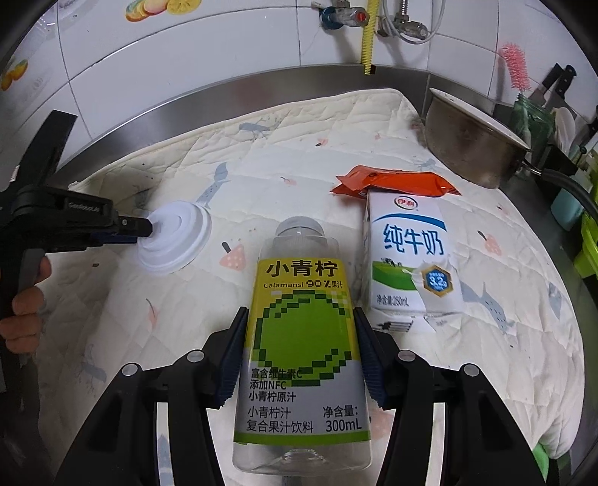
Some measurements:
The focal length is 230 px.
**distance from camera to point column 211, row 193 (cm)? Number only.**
26.1

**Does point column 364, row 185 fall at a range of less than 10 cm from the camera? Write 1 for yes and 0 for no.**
0

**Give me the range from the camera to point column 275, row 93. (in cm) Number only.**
28.2

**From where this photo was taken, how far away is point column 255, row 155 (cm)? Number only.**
30.7

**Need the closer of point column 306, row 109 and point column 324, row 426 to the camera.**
point column 324, row 426

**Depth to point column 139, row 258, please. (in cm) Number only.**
20.3

